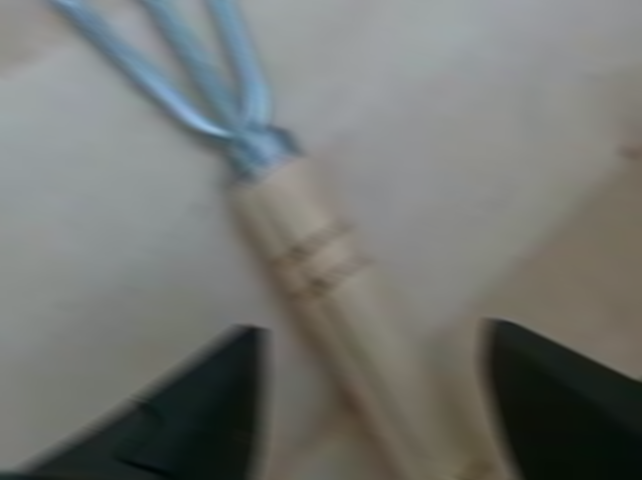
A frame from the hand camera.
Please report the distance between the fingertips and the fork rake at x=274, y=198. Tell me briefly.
Right now, the fork rake at x=274, y=198 is 32 mm from the gripper tips.
